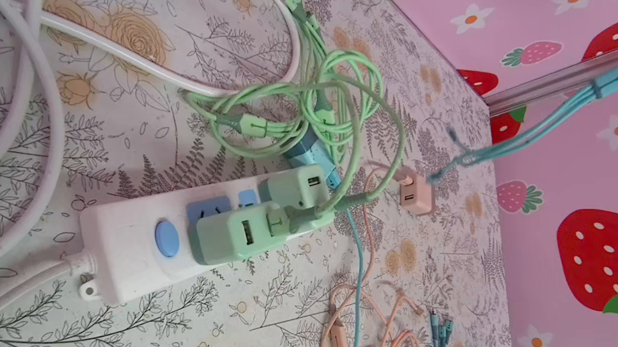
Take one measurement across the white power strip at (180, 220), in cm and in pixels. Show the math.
Physical size ~ 5.0 cm
Edge pixels: (175, 190), (191, 277)
Apparent size = sqrt((191 - 175)**2 + (277 - 190)**2) = 88 px
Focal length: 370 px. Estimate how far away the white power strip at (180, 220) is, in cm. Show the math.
Distance = focal length * physical size / apparent size = 370 * 5.0 / 88 = 21.0 cm
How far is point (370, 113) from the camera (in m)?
0.43
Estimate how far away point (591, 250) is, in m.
0.67
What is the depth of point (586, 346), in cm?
65.7
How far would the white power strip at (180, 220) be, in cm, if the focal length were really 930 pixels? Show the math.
Distance = focal length * physical size / apparent size = 930 * 5.0 / 88 = 52.8 cm
